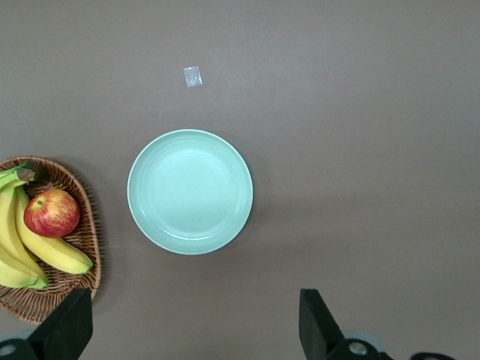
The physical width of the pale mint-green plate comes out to 7.8 in.
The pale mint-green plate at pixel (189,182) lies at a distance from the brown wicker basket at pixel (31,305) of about 13.3 in.
